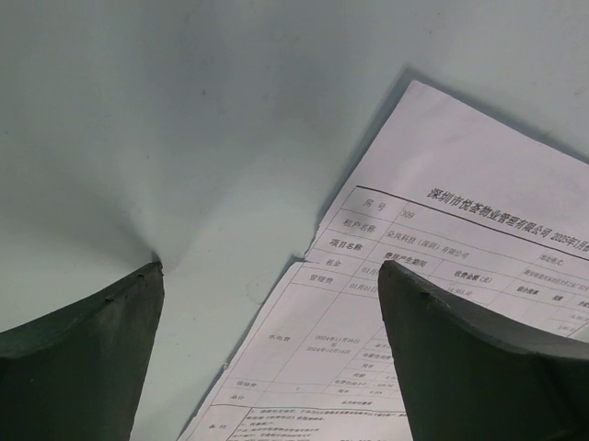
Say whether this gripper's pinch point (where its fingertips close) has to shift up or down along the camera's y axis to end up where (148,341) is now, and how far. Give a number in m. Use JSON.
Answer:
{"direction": "down", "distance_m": 0.021}

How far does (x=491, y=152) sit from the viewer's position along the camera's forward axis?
0.149m

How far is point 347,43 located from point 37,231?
0.380 feet

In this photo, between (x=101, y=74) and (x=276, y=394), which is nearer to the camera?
(x=101, y=74)

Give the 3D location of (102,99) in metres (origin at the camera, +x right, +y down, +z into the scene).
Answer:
(-0.054, -0.034, 0.107)

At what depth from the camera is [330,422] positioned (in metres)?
0.265

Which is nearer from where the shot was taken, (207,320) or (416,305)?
(416,305)

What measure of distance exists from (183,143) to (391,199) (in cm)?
8.0

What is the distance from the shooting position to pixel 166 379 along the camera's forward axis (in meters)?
0.195

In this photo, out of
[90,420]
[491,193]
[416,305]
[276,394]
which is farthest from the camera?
[276,394]

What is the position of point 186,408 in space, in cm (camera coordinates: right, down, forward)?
(-6.1, 10.5, 21.7)

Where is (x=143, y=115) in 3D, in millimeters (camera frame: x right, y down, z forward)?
(-44, -31, 112)

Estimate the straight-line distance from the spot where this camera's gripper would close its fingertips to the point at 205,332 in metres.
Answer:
0.054

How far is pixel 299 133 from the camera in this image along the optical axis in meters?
0.127

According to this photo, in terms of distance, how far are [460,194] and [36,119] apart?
148 millimetres

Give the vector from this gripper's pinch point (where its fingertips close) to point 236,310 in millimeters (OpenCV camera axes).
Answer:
(-16, 21, 25)

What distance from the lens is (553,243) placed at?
19.2cm

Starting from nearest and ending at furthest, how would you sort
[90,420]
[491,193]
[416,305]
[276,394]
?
[90,420]
[416,305]
[491,193]
[276,394]

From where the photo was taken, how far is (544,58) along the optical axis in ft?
0.427

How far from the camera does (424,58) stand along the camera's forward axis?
121 mm

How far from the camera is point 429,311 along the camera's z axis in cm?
10.2

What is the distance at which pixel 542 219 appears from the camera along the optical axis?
7.05 inches

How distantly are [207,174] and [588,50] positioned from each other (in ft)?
0.426

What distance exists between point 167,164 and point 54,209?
0.133ft

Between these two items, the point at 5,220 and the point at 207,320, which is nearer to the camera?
the point at 5,220

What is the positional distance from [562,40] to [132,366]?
16.5 centimetres

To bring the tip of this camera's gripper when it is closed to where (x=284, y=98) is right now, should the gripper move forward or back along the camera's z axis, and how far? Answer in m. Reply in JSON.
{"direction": "back", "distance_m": 0.030}
